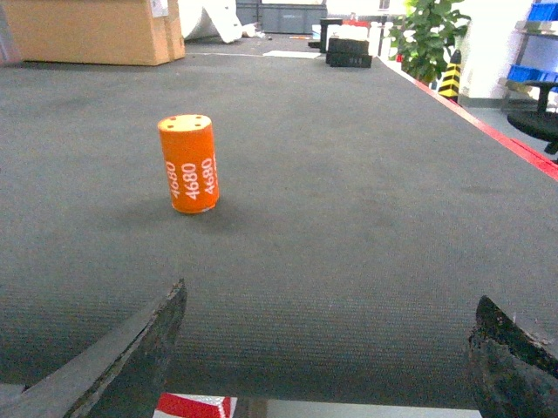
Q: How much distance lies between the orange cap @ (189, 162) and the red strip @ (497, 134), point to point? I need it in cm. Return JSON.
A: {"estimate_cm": 52.6}
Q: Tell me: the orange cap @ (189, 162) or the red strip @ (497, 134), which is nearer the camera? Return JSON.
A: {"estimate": "orange cap"}
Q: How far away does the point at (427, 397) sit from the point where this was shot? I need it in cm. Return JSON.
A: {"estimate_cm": 24.4}
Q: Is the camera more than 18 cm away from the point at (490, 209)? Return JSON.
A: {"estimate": true}
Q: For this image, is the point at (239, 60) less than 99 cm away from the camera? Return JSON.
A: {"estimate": false}
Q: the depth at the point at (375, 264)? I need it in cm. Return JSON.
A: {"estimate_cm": 27.2}
